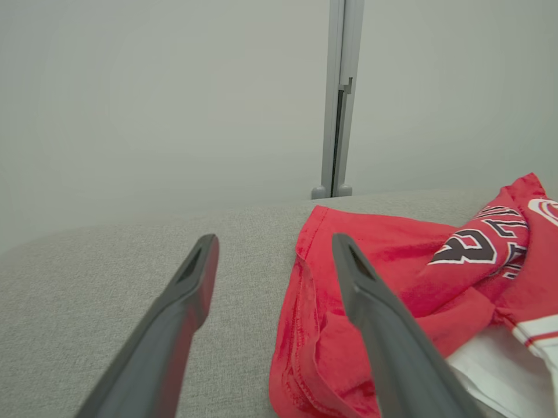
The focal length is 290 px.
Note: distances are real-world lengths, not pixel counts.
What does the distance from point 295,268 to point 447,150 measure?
694 mm

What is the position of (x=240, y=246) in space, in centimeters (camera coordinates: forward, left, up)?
(33.0, 4.5, -4.4)

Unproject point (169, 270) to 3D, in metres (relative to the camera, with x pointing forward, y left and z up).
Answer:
(0.296, 0.115, -0.065)

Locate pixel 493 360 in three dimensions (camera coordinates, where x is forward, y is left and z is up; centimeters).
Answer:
(19.1, -15.3, -10.8)

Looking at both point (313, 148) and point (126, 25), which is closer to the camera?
point (126, 25)

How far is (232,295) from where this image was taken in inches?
10.17

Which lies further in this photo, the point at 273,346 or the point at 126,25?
the point at 126,25

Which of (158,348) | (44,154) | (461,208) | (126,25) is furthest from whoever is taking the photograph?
(44,154)

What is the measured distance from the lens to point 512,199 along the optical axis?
0.34 m

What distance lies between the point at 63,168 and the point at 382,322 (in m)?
0.81

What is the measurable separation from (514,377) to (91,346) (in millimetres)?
313

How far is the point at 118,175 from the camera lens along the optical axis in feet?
2.27

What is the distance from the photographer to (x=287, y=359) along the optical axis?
19.4 centimetres

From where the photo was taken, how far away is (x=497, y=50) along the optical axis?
0.66m

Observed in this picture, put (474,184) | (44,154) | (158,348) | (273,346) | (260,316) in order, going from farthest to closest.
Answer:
(474,184)
(44,154)
(260,316)
(273,346)
(158,348)

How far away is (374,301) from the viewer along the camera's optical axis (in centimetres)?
7.4

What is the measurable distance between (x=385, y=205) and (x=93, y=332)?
0.38 m

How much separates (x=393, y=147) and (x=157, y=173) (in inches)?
23.75

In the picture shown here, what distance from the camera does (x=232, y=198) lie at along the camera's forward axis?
76.5cm

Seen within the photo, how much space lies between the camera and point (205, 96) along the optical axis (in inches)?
25.05

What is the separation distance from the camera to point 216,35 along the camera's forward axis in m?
0.58

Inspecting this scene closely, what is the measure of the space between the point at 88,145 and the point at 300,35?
525 mm
